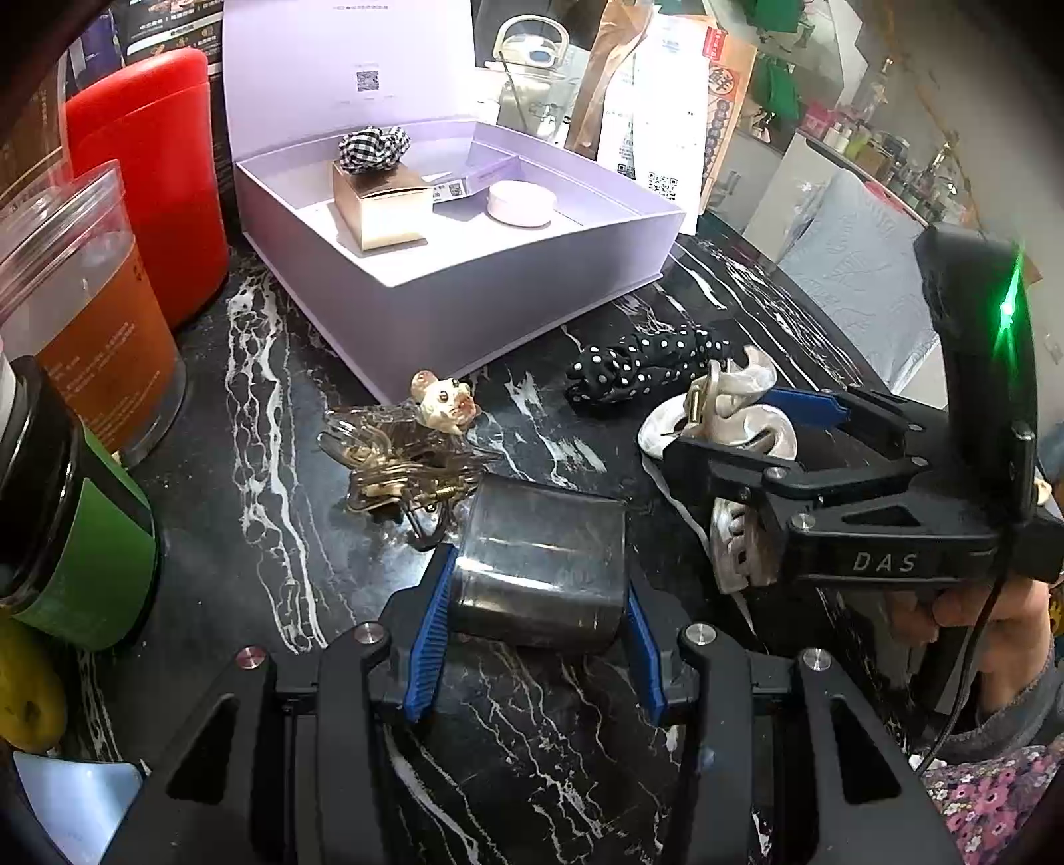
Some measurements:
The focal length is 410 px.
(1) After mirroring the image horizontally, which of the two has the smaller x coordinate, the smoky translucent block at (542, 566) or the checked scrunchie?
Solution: The smoky translucent block.
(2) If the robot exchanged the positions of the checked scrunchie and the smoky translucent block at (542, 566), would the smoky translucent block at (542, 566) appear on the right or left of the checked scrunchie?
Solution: Left.
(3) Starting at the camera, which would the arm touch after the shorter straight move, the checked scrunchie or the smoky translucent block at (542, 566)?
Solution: The smoky translucent block.
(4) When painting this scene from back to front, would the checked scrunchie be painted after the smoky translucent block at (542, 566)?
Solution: No.
